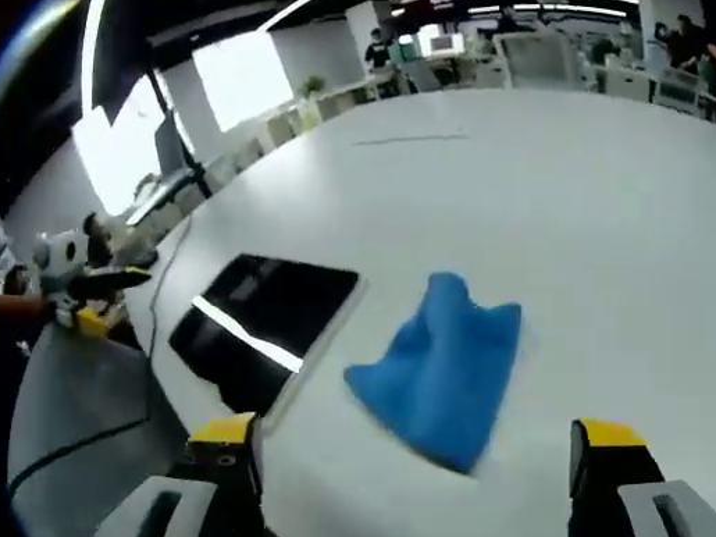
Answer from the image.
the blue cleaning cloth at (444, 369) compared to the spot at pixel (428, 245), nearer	the blue cleaning cloth at (444, 369)
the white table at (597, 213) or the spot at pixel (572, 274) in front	the spot at pixel (572, 274)
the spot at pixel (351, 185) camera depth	43.8 centimeters
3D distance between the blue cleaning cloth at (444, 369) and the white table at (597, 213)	22.6 centimeters
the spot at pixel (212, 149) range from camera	439.5 centimeters
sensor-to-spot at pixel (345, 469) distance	14.0 centimeters
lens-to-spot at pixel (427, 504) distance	11.0 centimeters
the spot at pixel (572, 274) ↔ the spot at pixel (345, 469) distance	20.7 centimeters
